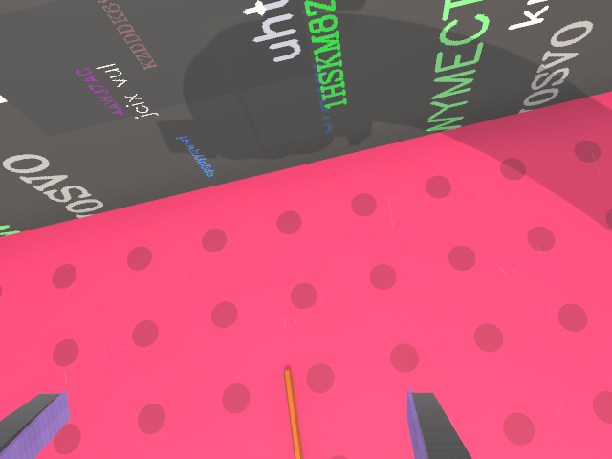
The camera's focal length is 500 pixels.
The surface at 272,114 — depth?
31.6cm
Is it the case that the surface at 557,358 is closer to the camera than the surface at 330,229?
yes
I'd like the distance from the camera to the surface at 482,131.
36.8cm
